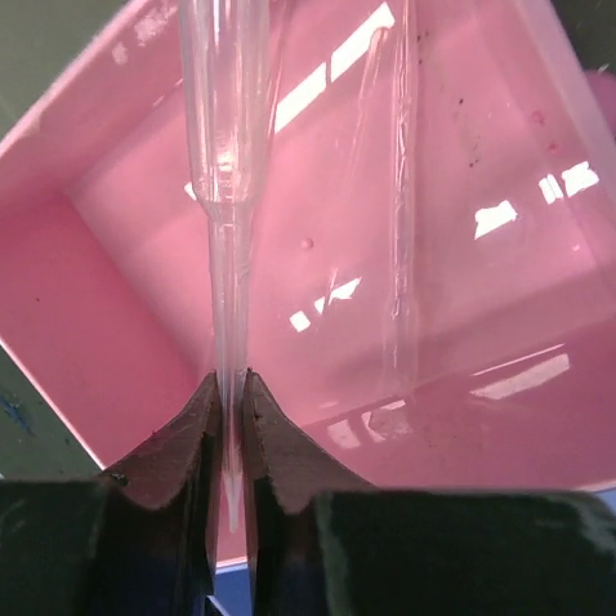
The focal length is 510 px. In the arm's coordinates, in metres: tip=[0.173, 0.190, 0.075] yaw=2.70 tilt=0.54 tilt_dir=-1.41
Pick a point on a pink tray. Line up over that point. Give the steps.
Pink tray: at (70, 241)
Going straight down, the gripper lands at: (284, 303)
Error right in the image ≈ -0.086 m
Error up in the image ≈ 0.021 m
Image right, in the arm's axes = (cos(yaw), sin(yaw)) = (cos(2.70), sin(2.70)) = (-0.904, 0.427)
Image up, in the arm's axes = (-sin(yaw), cos(yaw)) = (-0.427, -0.904)
Move = error right × image right + error up × image up = -0.086 × (-0.904, 0.427) + 0.021 × (-0.427, -0.904) = (0.069, -0.056) m
Target = tip + move = (0.173, 0.190) + (0.069, -0.056) = (0.242, 0.134) m
Length of the move = √(0.069² + (-0.056)²) = 0.089 m
Lined up before the move (within 0.02 m)? 0.089 ≥ 0.02, so no
